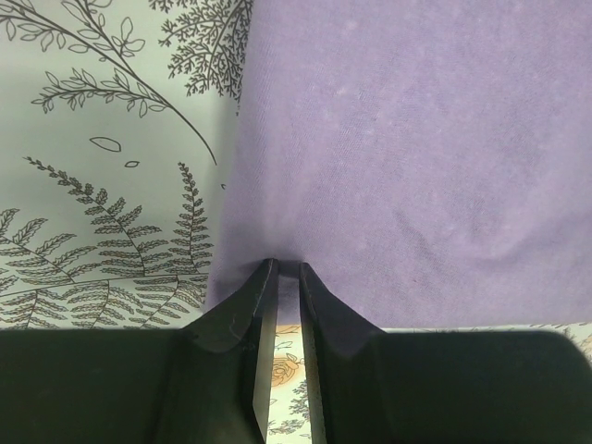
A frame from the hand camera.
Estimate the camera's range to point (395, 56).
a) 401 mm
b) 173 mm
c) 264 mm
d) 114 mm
d

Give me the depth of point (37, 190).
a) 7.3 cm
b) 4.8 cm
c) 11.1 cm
c

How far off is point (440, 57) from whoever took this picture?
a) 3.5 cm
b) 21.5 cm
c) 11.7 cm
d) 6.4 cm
c

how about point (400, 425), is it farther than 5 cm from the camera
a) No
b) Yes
a

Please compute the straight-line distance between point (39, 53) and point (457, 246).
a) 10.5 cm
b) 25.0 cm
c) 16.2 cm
c

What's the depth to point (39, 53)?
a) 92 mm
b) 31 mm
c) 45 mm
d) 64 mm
a

